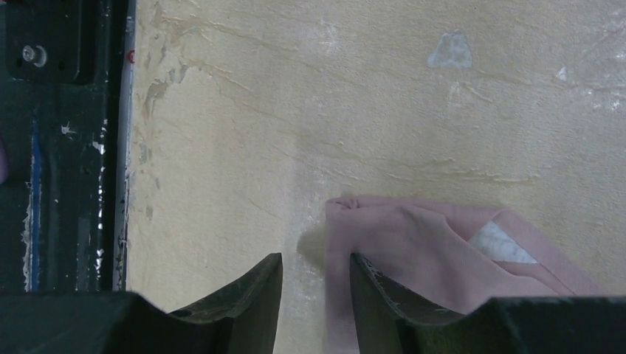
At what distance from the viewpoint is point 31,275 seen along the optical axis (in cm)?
23.0

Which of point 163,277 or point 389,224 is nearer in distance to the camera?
point 389,224

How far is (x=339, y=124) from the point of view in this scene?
153mm

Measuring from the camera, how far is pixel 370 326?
9.1 cm

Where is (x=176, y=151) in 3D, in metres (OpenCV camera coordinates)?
(-0.084, -0.017, 0.188)

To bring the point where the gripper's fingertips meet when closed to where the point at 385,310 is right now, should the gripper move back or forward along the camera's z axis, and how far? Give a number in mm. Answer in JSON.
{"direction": "back", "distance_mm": 70}

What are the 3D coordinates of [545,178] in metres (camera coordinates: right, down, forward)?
(0.090, -0.001, 0.127)

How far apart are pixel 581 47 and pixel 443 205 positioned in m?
0.078

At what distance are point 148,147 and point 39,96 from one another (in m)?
0.096

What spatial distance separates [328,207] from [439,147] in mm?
57

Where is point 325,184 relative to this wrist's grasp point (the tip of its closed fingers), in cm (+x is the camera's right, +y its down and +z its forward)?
(0.6, -3.5, 1.1)

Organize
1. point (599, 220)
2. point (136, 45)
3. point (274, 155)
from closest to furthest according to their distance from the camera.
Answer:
point (599, 220) → point (274, 155) → point (136, 45)

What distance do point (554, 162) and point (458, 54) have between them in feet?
0.191

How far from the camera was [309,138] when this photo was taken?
0.159 m

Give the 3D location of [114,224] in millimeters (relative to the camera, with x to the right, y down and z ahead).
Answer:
(-135, 29, 209)

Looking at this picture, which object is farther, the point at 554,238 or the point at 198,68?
the point at 198,68

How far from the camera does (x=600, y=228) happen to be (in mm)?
122

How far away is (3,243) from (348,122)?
10.74 inches

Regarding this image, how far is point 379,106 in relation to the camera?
0.146m

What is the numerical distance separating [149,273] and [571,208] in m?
0.226

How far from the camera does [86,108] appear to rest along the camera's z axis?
0.671ft

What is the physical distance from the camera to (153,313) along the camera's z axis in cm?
4.0

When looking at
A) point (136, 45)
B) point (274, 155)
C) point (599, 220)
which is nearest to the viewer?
point (599, 220)

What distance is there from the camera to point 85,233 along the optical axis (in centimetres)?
21.4

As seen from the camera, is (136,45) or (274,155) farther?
(136,45)

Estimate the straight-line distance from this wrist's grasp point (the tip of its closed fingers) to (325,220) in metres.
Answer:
0.021

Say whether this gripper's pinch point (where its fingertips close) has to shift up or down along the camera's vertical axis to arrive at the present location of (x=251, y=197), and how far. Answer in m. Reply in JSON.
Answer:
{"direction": "up", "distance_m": 0.027}
